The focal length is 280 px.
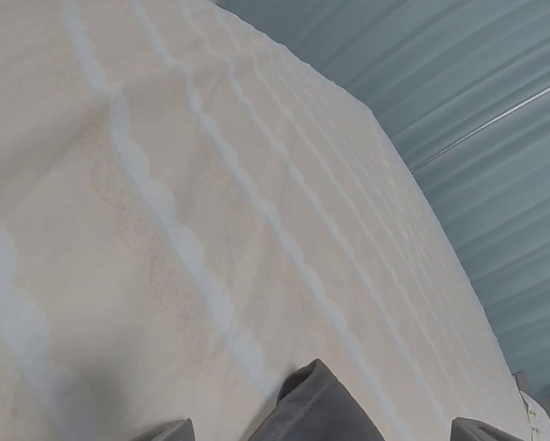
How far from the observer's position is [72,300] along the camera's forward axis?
0.090 meters

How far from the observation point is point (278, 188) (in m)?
0.235

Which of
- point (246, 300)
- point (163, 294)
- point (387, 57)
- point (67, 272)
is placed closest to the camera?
point (67, 272)

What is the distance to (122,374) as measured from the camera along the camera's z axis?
8.6 centimetres

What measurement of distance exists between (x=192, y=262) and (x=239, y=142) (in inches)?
4.96

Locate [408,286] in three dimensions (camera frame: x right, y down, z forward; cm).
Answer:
(17.7, 8.2, 34.1)

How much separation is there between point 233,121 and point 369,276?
0.627 feet

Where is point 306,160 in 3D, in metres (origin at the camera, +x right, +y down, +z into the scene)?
(0.033, -0.066, 0.311)

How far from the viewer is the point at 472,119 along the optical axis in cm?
108.0

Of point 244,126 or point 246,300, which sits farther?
point 244,126

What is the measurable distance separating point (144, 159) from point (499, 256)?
146.6 centimetres

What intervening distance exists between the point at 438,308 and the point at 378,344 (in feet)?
0.859

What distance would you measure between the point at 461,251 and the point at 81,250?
56.75 inches

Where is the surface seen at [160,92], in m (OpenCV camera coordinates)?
(-0.081, -0.092, 0.196)

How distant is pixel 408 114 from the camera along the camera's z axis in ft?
4.034

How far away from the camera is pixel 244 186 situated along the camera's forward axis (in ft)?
0.668

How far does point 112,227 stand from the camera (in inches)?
4.66

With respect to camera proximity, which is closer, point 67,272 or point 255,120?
point 67,272

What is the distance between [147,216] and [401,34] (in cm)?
153.2

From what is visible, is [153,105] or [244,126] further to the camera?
[244,126]

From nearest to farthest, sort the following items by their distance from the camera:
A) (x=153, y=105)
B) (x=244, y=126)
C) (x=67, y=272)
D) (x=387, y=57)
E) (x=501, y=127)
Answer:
(x=67, y=272) → (x=153, y=105) → (x=244, y=126) → (x=501, y=127) → (x=387, y=57)

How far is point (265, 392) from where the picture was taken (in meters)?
0.119

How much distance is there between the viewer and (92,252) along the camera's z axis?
0.106 metres
